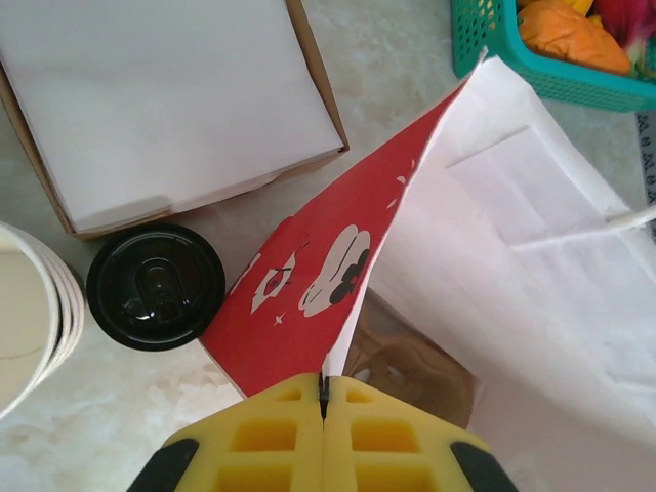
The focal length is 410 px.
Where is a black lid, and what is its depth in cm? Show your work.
Location: (156, 279)
Edges: (141, 227), (171, 348)
Span in the image = sqrt((171 - 141)**2 + (348 - 227)**2) = 125 px
Physical span ~ 8.7 cm
Distance from the camera = focal length * physical span / span in the image = 410 * 8.7 / 125 = 28.5 cm
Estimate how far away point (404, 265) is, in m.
0.256
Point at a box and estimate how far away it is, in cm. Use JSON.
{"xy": [311, 62], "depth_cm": 32.3}
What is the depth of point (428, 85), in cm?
42.2
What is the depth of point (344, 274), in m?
0.116
